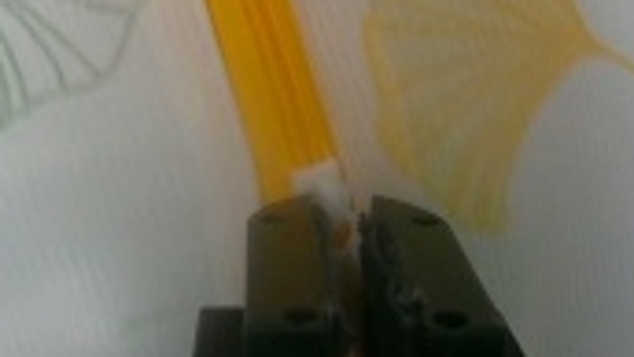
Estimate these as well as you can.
[request] Guess how far the zipper at [245, 12] is from the lens. Use inches. No need to be exact.
[reply] Looks like 4in.
[request] Which has the lower depth value, pixel [388, 34] or pixel [399, 233]?
[reply] Pixel [399, 233] is nearer the lens.
[request] Find the depth of pixel [300, 263]. Use inches. No need to be exact.
[reply] I'd estimate 3in.
[request] i need the depth for pixel [171, 237]
Use inches. No need to be exact.
[reply] Roughly 4in from the viewpoint.
[request] So how far away from us is pixel [455, 12] in this picture? Use inches. No need to be exact.
[reply] I'd estimate 5in.
[request] Need depth of pixel [624, 351] from the camera. Use inches. No need to be exact.
[reply] About 5in from the camera.
